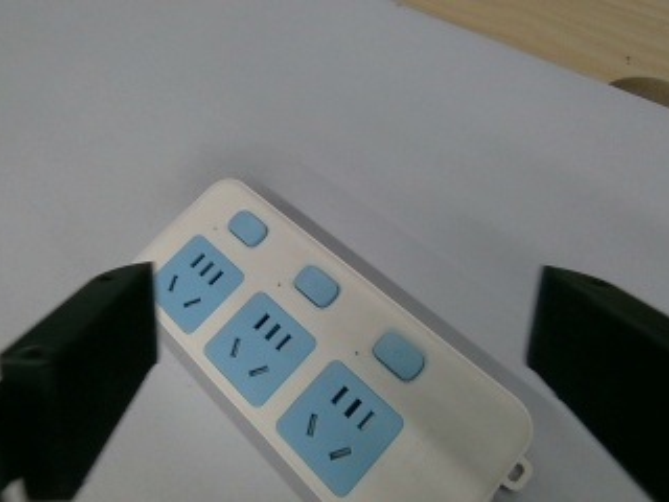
Is distance camera to point (440, 408) smaller than 11 centimetres? (Y/N) N
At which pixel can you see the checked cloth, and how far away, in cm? I can't see the checked cloth here.
Locate the strip and estimate the distance from the camera (cm). (314, 346), 17.3 centimetres
